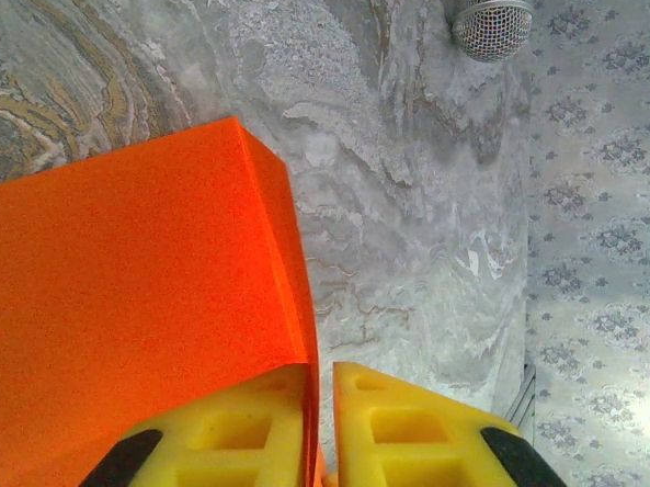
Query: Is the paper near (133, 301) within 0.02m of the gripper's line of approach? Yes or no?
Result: No.
